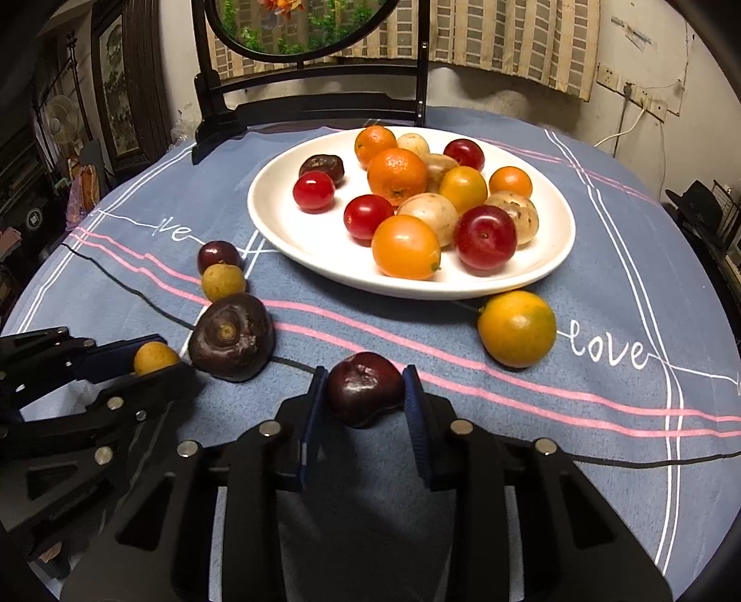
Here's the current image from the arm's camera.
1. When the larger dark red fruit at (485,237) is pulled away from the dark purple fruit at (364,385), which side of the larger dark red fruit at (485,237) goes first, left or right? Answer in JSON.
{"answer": "right"}
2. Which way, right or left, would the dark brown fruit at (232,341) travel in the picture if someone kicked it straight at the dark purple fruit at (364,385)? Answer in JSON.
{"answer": "right"}
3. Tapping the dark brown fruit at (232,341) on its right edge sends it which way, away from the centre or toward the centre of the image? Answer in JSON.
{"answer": "away from the centre"}
